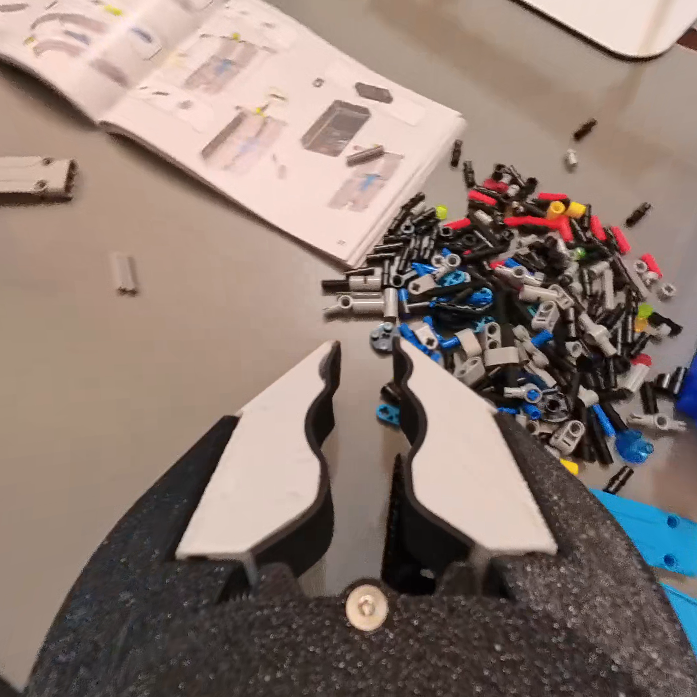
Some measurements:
Depth estimate for pixel [237, 550], please.
2.4 inches
Depth estimate for pixel [328, 358], please.
4.7 inches
Depth estimate for pixel [607, 481], please.
6.1 inches
Depth estimate for pixel [538, 426], please.
6.2 inches
Depth estimate for pixel [540, 206], please.
8.1 inches
Depth estimate for pixel [358, 173], please.
8.7 inches
Distance, pixel [328, 358] to pixel [538, 426]?
4.2 inches
how far away is pixel [147, 99] from the camera in this shot
9.2 inches
